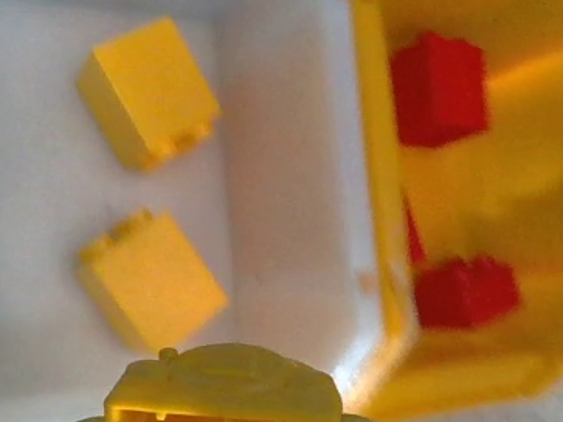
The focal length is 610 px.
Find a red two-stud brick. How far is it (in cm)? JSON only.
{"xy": [439, 72], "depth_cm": 25.4}
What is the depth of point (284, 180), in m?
0.202
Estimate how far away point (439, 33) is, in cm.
26.9
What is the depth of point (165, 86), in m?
0.205
